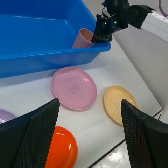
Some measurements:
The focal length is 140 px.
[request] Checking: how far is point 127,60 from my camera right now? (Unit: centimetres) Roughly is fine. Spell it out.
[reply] Eighty-eight centimetres.
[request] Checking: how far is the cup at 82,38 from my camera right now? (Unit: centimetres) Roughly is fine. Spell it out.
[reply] Fifty-five centimetres.
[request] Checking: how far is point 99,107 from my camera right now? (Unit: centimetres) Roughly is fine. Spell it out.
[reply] Fifty-nine centimetres.
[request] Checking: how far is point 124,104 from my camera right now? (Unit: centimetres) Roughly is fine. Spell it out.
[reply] Thirteen centimetres.
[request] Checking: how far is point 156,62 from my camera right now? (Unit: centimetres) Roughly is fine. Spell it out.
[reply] Seventy-eight centimetres.
